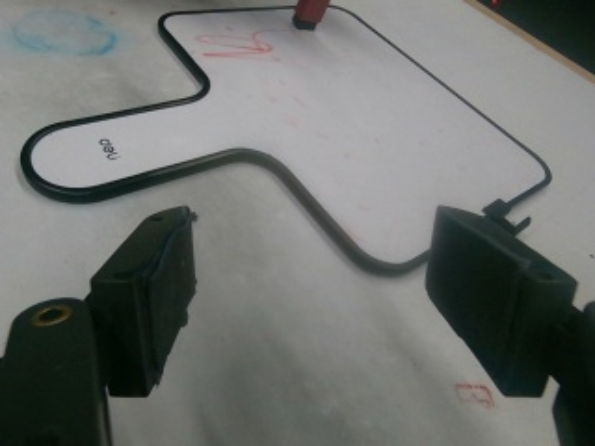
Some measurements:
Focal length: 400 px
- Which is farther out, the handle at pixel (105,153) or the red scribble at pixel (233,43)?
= red scribble
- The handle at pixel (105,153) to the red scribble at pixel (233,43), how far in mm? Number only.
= 118
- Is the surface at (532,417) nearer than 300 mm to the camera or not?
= Yes.
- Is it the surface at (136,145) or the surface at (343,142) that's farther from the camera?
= surface at (343,142)
